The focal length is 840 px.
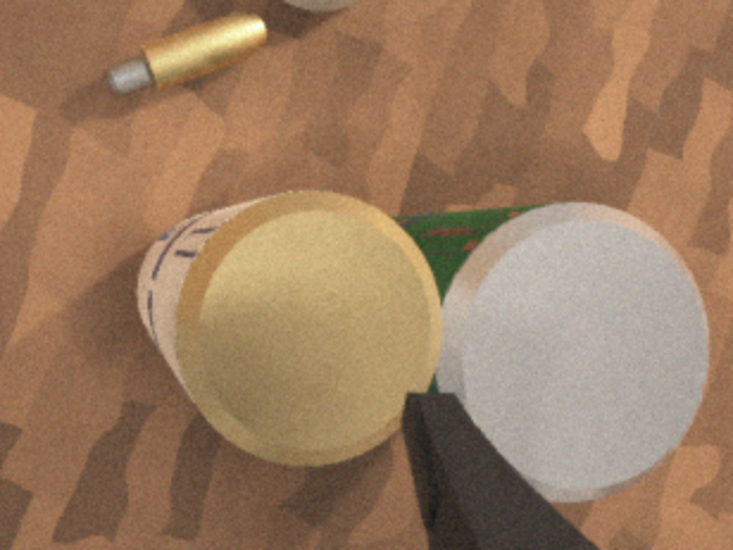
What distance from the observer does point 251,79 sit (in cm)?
28.6

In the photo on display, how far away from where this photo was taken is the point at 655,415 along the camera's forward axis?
19.6 cm

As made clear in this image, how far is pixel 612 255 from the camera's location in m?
0.19

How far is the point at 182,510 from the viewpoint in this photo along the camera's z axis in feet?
0.93
